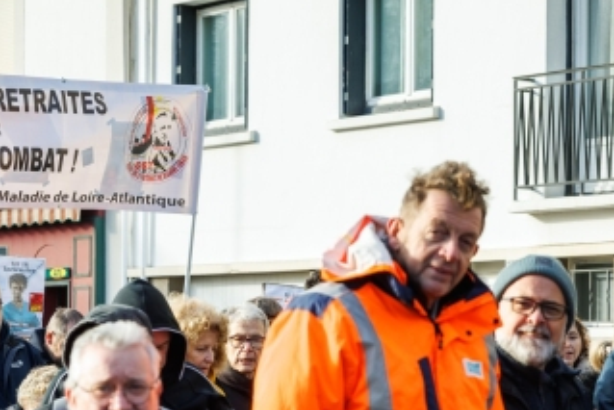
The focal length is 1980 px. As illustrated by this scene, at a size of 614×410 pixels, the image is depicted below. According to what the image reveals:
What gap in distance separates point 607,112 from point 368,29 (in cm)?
293

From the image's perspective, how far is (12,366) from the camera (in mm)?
9180

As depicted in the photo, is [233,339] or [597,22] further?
[597,22]

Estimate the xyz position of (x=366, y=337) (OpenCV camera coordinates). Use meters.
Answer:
(0.16, 0.36, 5.33)

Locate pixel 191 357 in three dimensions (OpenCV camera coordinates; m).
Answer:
(-0.48, 0.63, 8.21)

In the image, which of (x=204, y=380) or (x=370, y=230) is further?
(x=204, y=380)

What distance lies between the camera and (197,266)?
19017 millimetres

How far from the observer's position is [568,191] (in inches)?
622

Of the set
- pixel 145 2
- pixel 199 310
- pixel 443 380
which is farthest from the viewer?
pixel 145 2

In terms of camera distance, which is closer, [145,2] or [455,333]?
[455,333]

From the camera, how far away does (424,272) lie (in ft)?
17.9

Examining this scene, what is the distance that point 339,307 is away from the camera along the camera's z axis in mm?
5372

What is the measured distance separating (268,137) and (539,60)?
3.45m

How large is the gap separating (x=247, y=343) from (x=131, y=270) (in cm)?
1107

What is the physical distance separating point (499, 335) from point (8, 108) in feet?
23.8

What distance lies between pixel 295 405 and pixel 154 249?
14.5 m

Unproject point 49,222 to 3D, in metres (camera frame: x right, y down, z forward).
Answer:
(-2.71, 0.18, 20.73)

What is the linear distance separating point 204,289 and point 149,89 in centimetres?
591

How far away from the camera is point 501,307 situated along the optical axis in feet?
20.9

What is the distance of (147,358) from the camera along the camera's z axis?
521 cm

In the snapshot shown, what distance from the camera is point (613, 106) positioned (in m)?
15.4

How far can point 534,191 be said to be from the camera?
51.9 ft

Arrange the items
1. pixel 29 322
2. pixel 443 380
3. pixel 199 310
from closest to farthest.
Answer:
pixel 443 380 < pixel 199 310 < pixel 29 322
